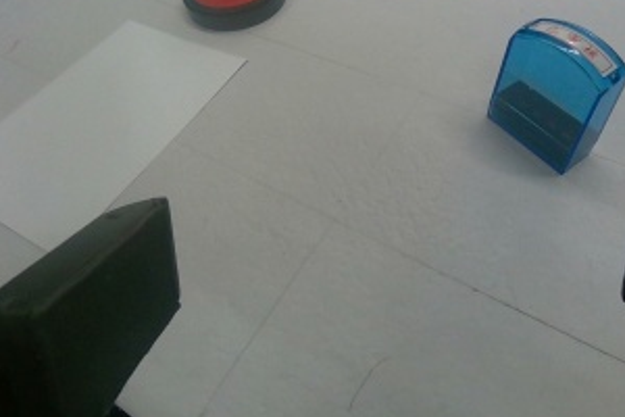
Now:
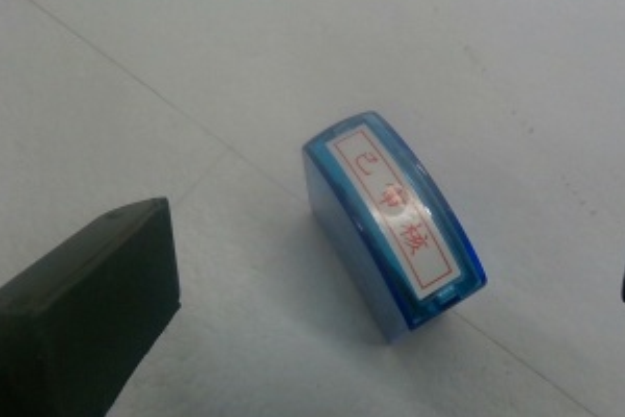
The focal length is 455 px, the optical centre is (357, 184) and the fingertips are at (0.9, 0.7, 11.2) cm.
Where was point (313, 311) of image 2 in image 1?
[507, 165]
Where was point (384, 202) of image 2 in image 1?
[571, 40]
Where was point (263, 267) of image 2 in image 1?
[467, 148]
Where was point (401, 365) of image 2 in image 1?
[574, 185]
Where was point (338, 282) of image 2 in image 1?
[517, 148]
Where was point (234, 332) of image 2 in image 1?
[461, 181]
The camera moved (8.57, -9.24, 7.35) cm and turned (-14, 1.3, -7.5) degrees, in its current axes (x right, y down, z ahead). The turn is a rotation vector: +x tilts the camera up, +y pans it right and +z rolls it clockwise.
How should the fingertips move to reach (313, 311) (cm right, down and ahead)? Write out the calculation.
Same point in image 1: (507, 165)
Lens distortion: small
Without the rotation = (507, 165) rotated by (14, -1.3, 7.5) degrees = (509, 71)
Shift in y = 71 − 311 = -240 px
Pixels from centre = 71 − 184 = -113 px
Depth = (focal length × move down − pixels from centre × move ahead) / shift = (455 × (-9.24) − (-113) × 7.35) / (-240) = (-4204.2 − (-830.55)) / (-240) = -3373.65 / (-240) = 14.1 cm
Right of the camera = (x − centre x) × depth / focal length = (313 − 357) × 14.1 / 455 = -1.4 cm
Down from the camera = (y − centre y) × depth / focal length = (311 − 184) × 14.1 / 455 = 3.9 cm
From the fingertips = (right, down, depth) − fingertips = (-1.4, 3.9, 14.1) − (0.9, 0.7, 11.2) = (-2.3, 3.2, 2.9) cm
If I closed now, would that point be between the fingertips? no
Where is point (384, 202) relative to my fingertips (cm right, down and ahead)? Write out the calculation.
Same point in image 1: (571, 40)
Lens distortion: small
Without the rotation = (571, 40) rotated by (14, -1.3, 7.5) degrees = (607, -59)
Shift in y = -59 − 202 = -261 px
Pixels from centre = -59 − 184 = -243 px
Depth = (focal length × move down − pixels from centre × move ahead) / shift = (455 × (-9.24) − (-243) × 7.35) / (-261) = (-4204.2 − (-1786.05)) / (-261) = -2418.15 / (-261) = 9.3 cm
Right of the camera = (x − centre x) × depth / focal length = (384 − 357) × 9.3 / 455 = 0.6 cm
Down from the camera = (y − centre y) × depth / focal length = (202 − 184) × 9.3 / 455 = 0.4 cm
From the fingertips = (right, down, depth) − fingertips = (0.6, 0.4, 9.3) − (0.9, 0.7, 11.2) = (-0.3, -0.3, -1.9) cm
If I closed now, would that point be between the fingertips? yes
